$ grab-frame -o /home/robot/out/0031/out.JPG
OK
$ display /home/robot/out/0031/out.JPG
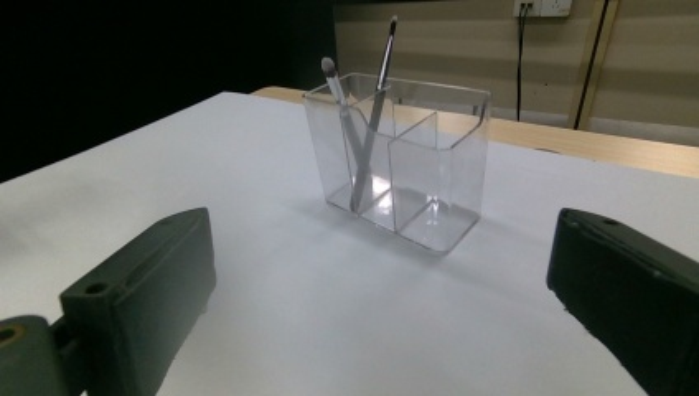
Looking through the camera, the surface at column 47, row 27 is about 0.68 m away.
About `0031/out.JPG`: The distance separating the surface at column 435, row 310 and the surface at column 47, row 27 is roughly 0.88 m.
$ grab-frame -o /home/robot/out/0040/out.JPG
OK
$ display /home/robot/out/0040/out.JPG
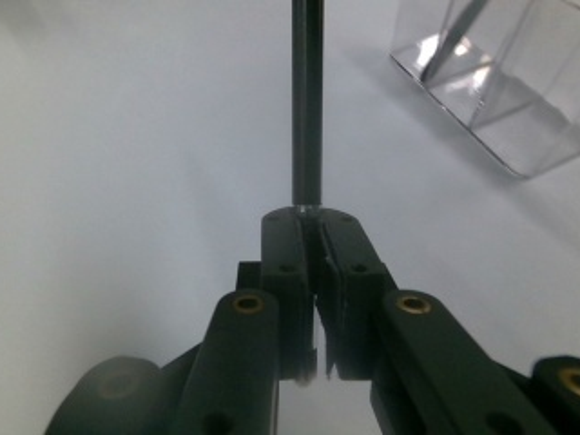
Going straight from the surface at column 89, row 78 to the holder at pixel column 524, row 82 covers 0.27 m.
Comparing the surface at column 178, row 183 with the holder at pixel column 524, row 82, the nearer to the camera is the holder at pixel column 524, row 82.
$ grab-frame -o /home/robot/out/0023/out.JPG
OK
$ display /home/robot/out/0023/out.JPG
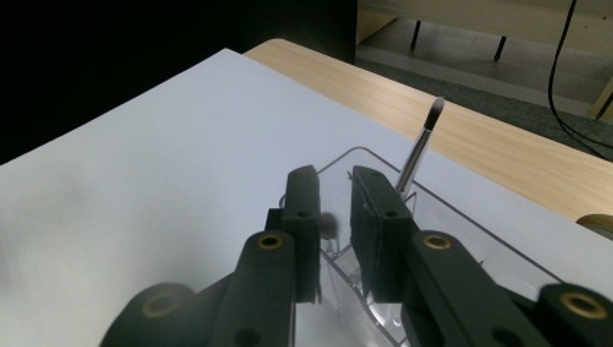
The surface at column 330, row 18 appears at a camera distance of 1.15 m.
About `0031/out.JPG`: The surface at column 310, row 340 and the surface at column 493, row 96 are 1.40 m apart.
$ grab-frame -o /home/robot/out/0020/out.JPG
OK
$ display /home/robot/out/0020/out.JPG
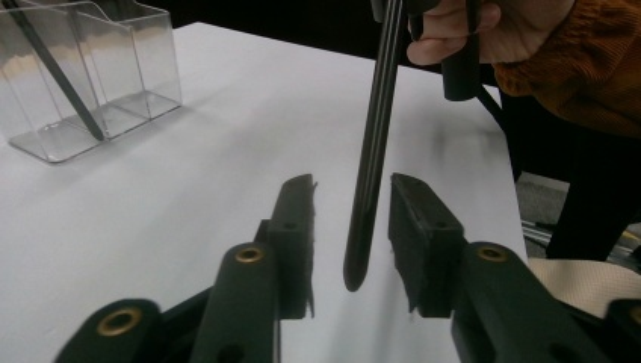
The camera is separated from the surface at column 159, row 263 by 0.18 m.
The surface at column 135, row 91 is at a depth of 0.27 m.
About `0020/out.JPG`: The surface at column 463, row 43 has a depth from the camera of 0.21 m.
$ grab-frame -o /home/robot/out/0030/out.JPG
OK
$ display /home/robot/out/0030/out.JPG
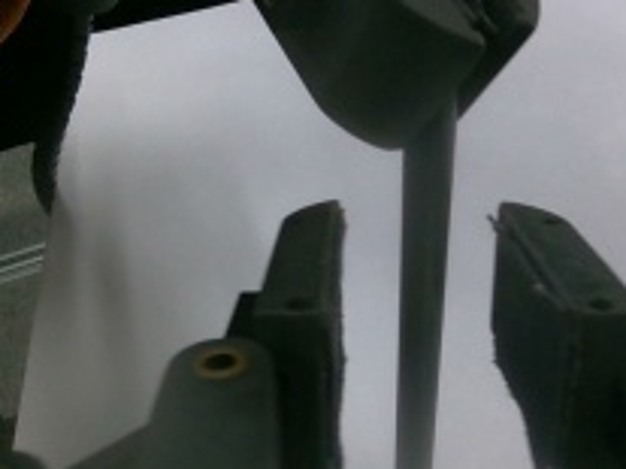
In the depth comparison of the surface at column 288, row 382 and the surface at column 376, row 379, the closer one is the surface at column 288, row 382.
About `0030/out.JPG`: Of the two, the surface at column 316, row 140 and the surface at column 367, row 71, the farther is the surface at column 316, row 140.
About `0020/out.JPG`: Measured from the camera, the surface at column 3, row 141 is 0.25 m away.
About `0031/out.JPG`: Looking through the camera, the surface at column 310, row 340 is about 0.21 m away.
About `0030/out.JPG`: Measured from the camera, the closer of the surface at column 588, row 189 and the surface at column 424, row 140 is the surface at column 424, row 140.
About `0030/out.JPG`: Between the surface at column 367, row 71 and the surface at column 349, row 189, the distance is 0.21 m.
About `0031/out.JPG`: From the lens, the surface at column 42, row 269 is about 0.30 m away.
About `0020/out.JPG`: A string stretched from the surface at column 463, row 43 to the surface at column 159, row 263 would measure 0.22 m.
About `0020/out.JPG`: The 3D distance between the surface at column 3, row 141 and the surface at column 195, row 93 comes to 0.16 m.
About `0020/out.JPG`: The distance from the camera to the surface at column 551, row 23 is 0.22 m.
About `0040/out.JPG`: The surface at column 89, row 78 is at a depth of 0.28 m.
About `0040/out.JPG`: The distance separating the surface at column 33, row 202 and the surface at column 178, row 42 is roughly 0.16 m.
